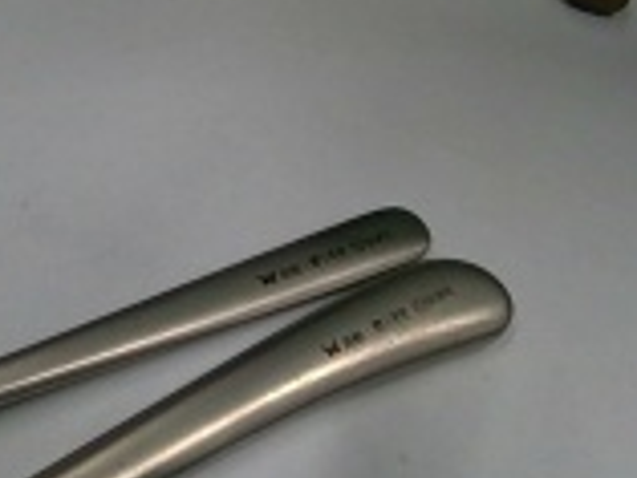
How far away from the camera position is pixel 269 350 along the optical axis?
0.151 m

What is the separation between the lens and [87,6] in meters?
0.201

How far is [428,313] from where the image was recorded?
16.3 cm

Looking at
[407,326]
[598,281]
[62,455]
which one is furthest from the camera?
[598,281]

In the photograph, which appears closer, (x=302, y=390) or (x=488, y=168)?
(x=302, y=390)

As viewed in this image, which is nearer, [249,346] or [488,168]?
[249,346]

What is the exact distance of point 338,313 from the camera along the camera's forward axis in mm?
159

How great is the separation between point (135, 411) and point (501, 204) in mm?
90

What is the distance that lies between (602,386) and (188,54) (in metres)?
0.108

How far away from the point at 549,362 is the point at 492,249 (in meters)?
0.025

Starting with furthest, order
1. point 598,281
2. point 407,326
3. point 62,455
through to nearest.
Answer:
point 598,281
point 407,326
point 62,455

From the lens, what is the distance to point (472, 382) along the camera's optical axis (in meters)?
0.164

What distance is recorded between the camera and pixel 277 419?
0.147 m

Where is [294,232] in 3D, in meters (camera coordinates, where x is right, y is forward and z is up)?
(-0.005, 0.175, 0.001)

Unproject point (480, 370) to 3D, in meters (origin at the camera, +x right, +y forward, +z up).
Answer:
(0.028, 0.166, -0.023)

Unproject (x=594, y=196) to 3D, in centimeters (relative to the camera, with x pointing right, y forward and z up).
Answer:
(5.7, 20.0, 0.9)

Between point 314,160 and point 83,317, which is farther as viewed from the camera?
point 314,160

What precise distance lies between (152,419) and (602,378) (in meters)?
0.083

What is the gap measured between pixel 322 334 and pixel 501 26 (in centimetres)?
11.2

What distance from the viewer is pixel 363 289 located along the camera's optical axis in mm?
167

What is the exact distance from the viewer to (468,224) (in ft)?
0.613

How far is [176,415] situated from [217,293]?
0.025m

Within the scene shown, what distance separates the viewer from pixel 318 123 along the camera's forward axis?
19.4 centimetres
